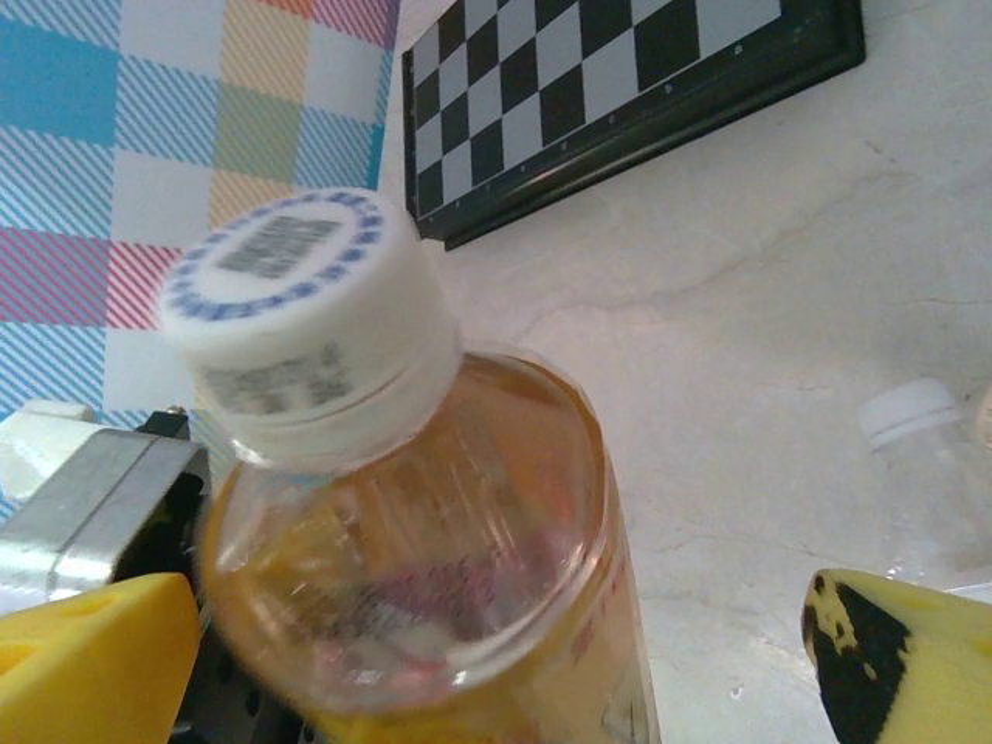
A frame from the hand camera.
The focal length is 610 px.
Question: If a wipe transition reveals the image starting from the left edge, is the gripper revealed after or before the bottle at (x=938, y=468)?
Answer: Before

Question: Suppose someone pokes the bottle at (x=938, y=468) so it slides left in the picture; does it go toward the centre or away from the centre of the frame?
Answer: Toward the centre

